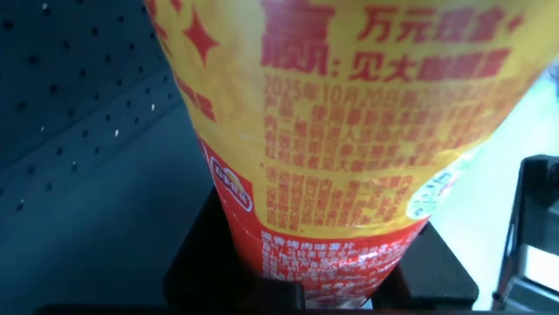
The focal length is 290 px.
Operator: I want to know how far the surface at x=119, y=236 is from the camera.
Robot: approximately 235 mm
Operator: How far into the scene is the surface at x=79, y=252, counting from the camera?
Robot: approximately 224 mm
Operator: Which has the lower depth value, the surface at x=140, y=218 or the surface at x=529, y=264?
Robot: the surface at x=140, y=218
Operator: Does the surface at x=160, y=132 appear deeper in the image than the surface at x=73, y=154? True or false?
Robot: true
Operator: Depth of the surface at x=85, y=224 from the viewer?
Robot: approximately 239 mm
